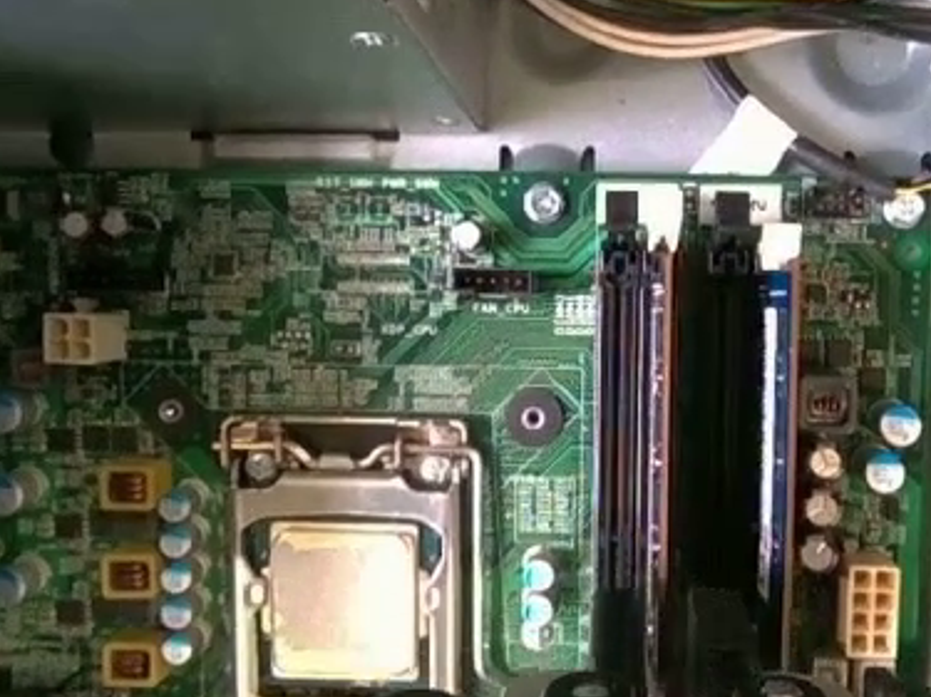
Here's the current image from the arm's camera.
width of the square silver processor chip more than 0.02 metres?
yes
Which way sideways should the green motherboard seen at (204, 460) move so that it sits halfway across the photo horizontally?
right
To bring the green motherboard seen at (204, 460) over to the square silver processor chip, does the robot need to move it down or up in the image?
down
